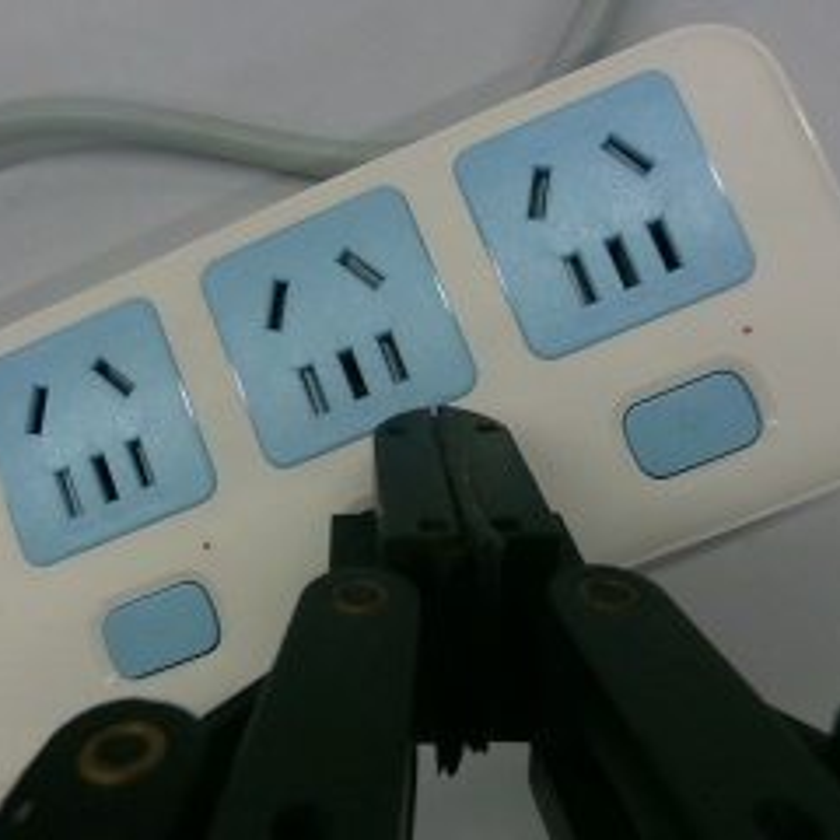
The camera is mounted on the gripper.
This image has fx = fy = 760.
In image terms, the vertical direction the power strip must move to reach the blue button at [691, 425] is down.
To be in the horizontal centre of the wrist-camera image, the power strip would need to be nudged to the left.
